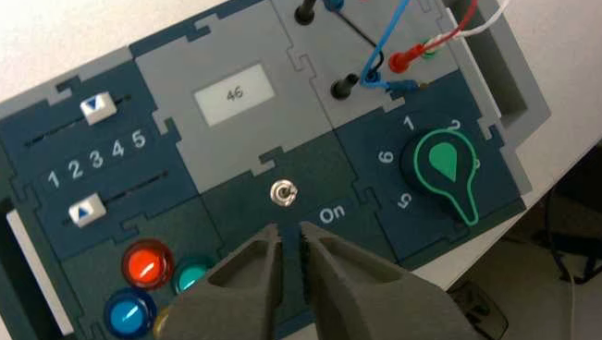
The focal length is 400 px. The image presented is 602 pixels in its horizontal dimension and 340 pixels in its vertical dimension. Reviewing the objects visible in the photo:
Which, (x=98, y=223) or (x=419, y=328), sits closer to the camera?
(x=419, y=328)

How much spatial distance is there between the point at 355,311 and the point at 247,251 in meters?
0.036

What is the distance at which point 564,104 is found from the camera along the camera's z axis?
398mm

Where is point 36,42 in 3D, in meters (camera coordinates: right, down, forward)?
(-0.230, -0.112, 0.325)

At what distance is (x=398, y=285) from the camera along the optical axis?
0.088 meters

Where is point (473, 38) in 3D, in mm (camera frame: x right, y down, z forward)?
(128, -98, 310)

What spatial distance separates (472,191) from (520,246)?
56.2cm

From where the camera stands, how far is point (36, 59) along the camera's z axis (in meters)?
0.325

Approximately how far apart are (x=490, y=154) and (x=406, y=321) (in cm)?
24.6

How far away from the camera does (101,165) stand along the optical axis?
0.814 ft

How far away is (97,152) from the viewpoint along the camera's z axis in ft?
0.814

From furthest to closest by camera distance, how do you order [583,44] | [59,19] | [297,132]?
[583,44] > [59,19] > [297,132]

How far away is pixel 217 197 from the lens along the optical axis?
0.853 feet

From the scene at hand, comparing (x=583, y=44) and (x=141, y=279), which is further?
(x=583, y=44)

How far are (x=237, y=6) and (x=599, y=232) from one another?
687 millimetres

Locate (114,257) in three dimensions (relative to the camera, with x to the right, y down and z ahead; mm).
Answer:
(-120, 56, 247)

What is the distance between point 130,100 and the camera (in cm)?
25.3

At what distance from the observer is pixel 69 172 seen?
0.245 metres

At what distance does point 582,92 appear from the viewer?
401 mm

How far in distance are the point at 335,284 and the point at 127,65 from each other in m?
0.220

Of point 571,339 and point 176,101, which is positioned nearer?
point 176,101

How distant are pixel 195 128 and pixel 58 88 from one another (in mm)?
93

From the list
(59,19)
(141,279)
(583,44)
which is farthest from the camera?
(583,44)
